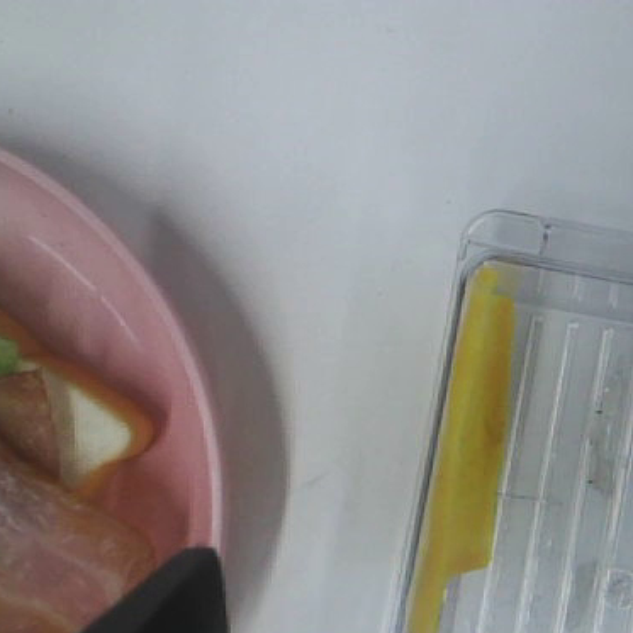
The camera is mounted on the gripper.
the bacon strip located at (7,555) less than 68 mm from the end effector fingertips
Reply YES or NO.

NO

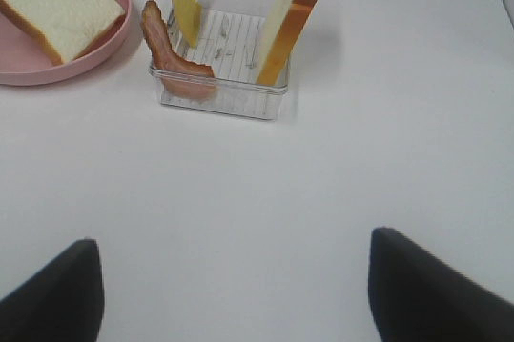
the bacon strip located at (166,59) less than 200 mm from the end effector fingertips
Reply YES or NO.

NO

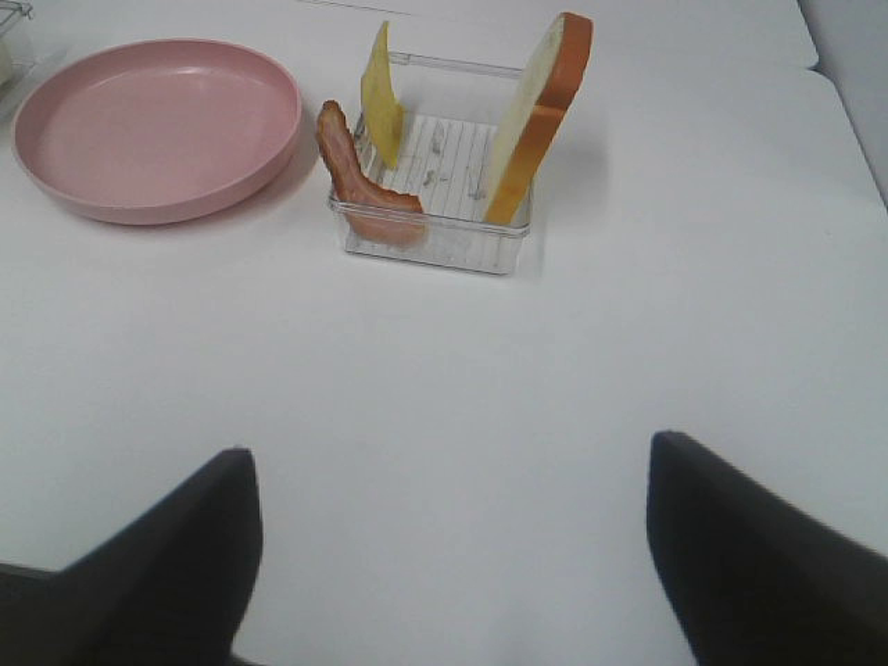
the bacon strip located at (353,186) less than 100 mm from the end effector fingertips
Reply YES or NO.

NO

